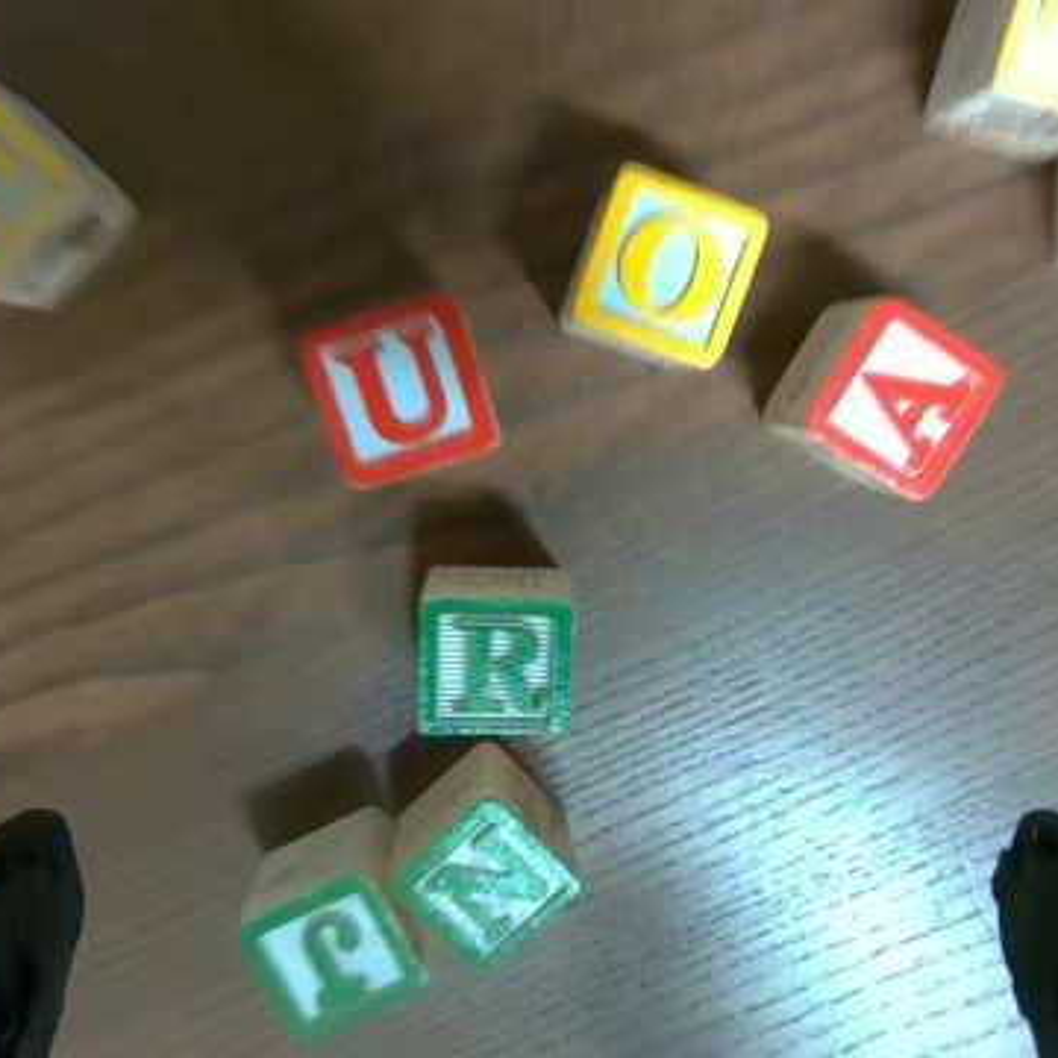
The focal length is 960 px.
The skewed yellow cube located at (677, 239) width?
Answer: 3.1 cm
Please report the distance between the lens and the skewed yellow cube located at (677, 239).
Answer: 17.6 cm
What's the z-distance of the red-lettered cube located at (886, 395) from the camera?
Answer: 18.2 cm
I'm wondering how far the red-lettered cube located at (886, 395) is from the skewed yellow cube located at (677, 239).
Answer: 5.0 cm
